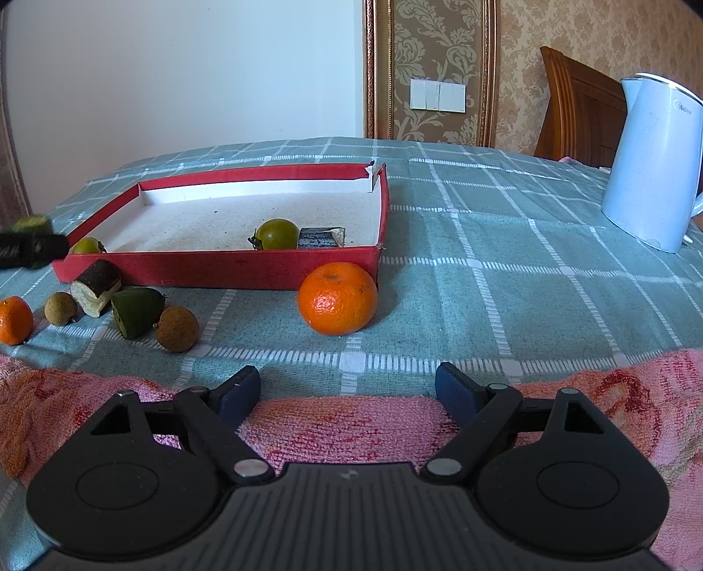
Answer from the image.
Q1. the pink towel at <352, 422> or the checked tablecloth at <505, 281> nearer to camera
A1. pink towel

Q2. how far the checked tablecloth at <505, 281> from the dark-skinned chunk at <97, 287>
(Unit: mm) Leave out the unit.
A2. 310

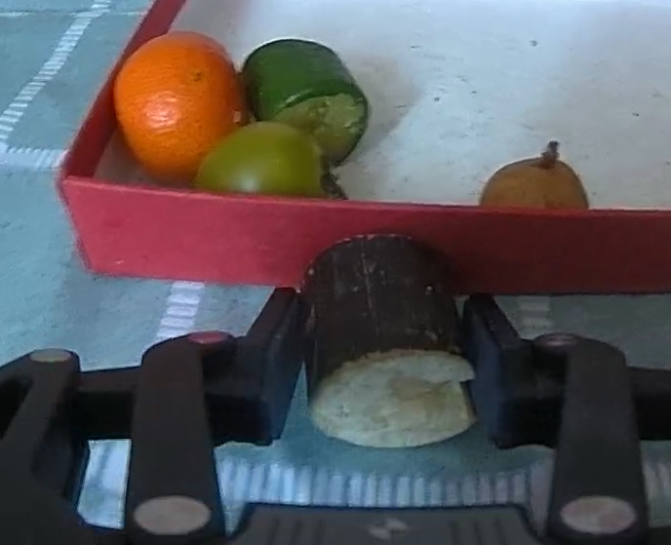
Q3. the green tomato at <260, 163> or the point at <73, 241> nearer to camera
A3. green tomato at <260, 163>

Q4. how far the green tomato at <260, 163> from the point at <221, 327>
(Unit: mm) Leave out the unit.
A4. 42

